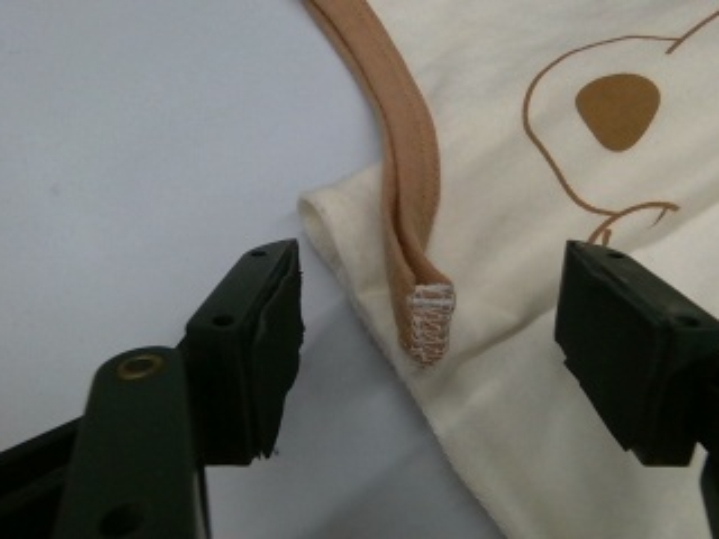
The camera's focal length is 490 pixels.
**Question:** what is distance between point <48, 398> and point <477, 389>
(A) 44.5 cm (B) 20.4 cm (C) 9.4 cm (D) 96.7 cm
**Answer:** (C) 9.4 cm

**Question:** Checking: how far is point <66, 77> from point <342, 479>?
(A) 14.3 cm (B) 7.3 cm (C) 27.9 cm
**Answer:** (A) 14.3 cm

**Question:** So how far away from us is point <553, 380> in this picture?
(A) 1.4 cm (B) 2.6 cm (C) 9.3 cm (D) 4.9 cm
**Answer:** (C) 9.3 cm

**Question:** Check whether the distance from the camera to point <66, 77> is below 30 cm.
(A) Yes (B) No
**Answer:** (A) Yes

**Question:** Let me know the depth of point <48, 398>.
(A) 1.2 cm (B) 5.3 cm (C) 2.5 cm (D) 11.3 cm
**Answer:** (D) 11.3 cm

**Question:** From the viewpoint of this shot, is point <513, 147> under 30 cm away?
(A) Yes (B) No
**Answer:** (A) Yes

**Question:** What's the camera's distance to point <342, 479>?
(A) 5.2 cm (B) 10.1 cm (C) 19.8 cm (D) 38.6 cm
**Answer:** (B) 10.1 cm

